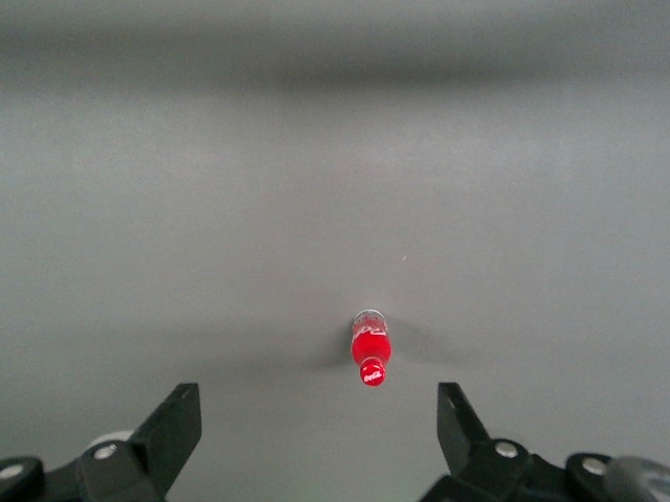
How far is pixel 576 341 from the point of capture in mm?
639

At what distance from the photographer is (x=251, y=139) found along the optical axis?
0.608m

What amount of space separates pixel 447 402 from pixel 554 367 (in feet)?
2.013

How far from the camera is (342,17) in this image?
581 millimetres

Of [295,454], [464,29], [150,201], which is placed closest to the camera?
[464,29]

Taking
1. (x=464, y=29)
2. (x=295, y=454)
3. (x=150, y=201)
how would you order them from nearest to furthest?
(x=464, y=29) → (x=150, y=201) → (x=295, y=454)

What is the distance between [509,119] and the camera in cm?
59.5

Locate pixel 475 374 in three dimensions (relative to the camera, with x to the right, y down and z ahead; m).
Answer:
(0.209, 0.198, 0.648)

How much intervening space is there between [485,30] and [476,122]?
12.4 centimetres

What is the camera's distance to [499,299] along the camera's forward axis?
2.067ft

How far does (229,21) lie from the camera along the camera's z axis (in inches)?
23.01

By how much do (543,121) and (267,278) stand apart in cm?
46.2

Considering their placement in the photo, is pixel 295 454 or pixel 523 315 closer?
pixel 523 315

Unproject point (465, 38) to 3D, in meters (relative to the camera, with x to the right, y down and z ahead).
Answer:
(0.173, -0.294, 0.584)

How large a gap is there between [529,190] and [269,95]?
15.75 inches

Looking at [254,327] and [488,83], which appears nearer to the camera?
[488,83]

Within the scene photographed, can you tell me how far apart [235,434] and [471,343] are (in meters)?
0.405

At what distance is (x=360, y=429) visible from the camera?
2.181 ft

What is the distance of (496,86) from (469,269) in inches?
10.44

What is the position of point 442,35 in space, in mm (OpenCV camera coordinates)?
(141, -298, 583)

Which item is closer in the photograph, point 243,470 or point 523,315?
point 523,315

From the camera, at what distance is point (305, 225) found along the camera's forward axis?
62.3 centimetres

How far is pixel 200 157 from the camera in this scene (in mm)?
613
